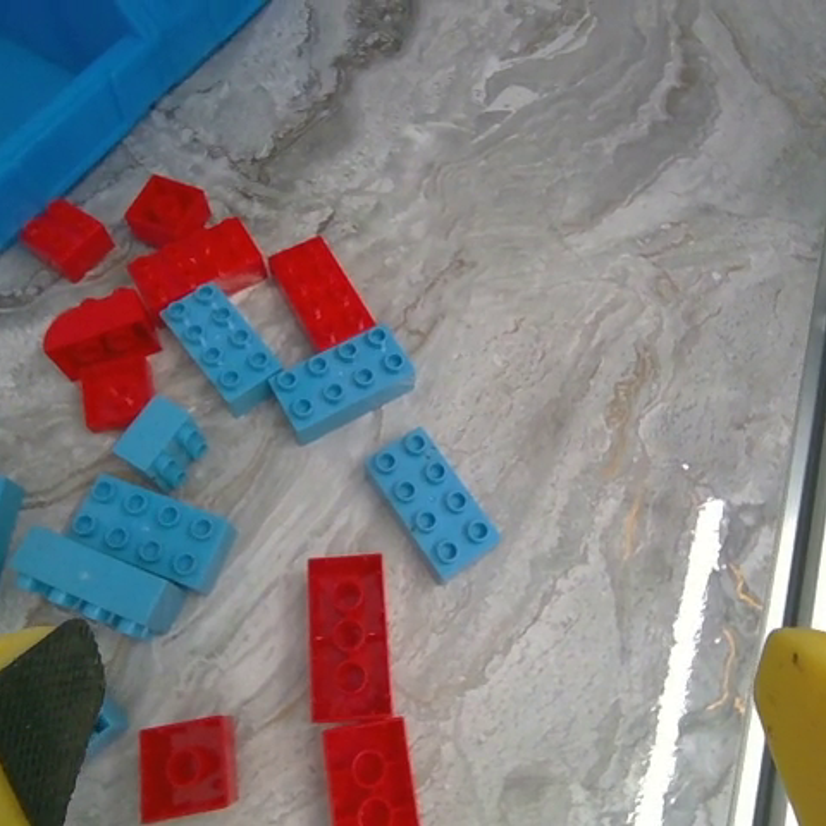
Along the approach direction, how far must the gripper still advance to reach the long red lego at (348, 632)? About 140mm.
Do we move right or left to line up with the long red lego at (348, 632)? I'm going with left.
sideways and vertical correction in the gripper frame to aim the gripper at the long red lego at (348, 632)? The gripper should go 28mm left and 127mm down.
